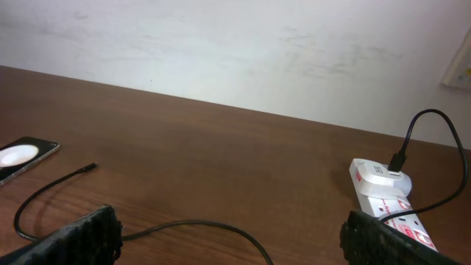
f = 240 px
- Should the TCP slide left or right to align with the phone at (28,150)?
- I'd say left.
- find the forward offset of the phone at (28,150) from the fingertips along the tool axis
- 25.5 centimetres more.
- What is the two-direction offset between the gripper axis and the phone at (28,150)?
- Go 32.8 centimetres left and 11.2 centimetres down.
